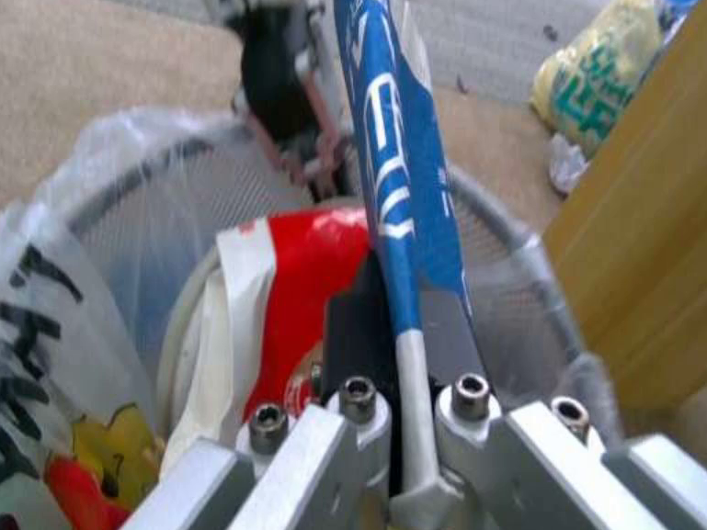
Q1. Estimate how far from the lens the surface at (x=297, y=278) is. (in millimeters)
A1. 227 millimeters

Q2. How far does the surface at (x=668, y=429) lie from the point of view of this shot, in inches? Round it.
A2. 29 inches

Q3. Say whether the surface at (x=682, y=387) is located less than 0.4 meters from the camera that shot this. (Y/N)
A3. N

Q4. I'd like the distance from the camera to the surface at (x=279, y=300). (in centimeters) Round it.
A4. 22 centimeters

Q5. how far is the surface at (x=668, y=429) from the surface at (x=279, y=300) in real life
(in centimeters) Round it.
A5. 79 centimeters

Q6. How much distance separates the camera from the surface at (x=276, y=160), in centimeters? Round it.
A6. 25 centimeters

